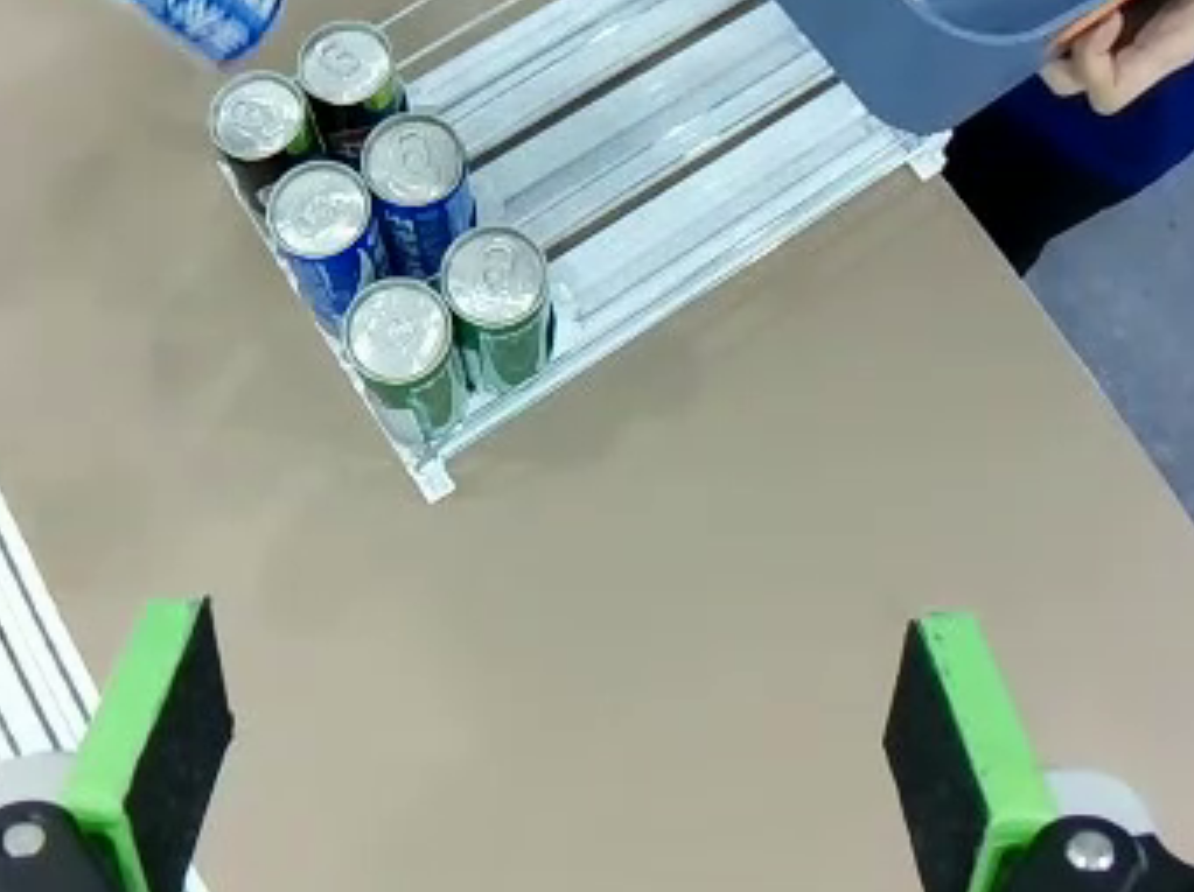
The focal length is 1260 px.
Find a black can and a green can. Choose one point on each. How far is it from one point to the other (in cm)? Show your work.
Black can: at (264, 124), depth ≈ 64.4 cm
Green can: at (495, 271), depth ≈ 59.7 cm
Difference across the image ≈ 14.5 cm
Depth difference = 64.4 − 59.7 = 4.7 cm
Straight-line distance = √(difference across the image² + depth difference²) = √(14.5² + 4.7²) = 15.2 cm
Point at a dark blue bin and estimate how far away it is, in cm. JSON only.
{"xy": [933, 19], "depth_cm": 42.6}
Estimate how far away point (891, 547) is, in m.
0.69
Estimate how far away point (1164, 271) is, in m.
1.70
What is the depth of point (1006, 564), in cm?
68.1
